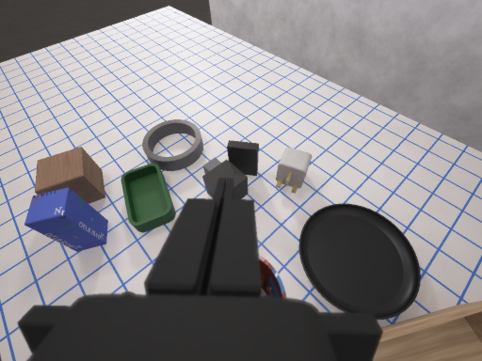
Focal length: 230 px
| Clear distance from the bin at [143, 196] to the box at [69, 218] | 0.03m |
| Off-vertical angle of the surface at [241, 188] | 1 degree |
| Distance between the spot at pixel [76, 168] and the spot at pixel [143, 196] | 0.09m |
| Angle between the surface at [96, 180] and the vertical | 0 degrees |
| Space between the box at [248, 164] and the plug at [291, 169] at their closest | 0.03m |
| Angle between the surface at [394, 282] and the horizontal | 0 degrees |
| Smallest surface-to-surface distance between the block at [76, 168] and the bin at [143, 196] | 0.03m |
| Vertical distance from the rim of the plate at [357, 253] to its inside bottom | 0.01m |
